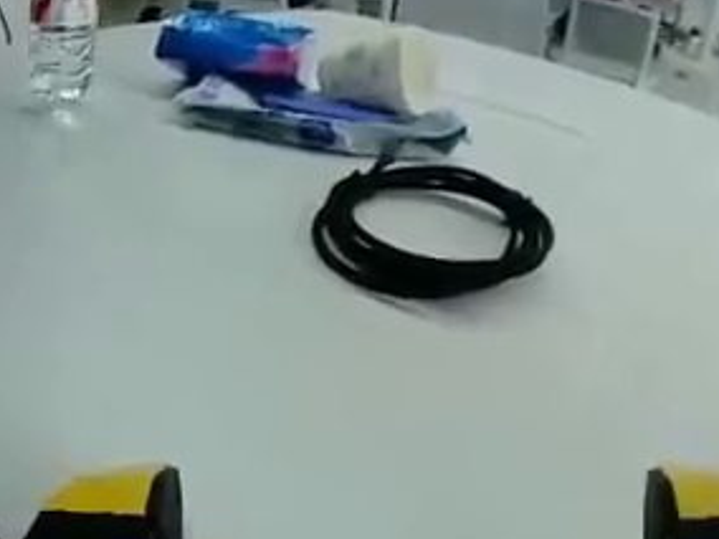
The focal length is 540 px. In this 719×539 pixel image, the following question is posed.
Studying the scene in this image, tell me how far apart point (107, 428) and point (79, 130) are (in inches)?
11.43

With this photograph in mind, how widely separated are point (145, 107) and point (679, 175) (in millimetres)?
509

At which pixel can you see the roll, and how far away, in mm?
(381,72), 400 mm

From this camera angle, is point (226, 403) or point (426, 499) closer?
point (426, 499)

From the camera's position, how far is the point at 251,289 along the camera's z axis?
0.734ft

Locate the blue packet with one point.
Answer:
(279, 115)

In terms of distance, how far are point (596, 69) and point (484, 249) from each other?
2.611 meters

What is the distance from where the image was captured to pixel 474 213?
314mm

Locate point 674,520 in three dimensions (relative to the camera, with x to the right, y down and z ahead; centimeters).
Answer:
(5.5, 4.6, 7.7)

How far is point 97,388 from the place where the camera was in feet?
0.536

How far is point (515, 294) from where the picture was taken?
0.246m

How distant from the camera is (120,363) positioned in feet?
0.576

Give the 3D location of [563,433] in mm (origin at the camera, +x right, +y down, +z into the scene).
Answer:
(70, 59, 173)

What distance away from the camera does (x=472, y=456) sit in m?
0.162

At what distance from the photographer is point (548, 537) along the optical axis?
13.6 cm

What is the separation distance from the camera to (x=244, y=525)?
0.434 feet

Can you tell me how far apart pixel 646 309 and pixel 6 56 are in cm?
75.7

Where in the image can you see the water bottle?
[64, 1]

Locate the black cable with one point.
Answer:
(431, 229)

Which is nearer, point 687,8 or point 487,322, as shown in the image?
point 487,322

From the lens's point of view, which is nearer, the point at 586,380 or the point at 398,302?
the point at 586,380
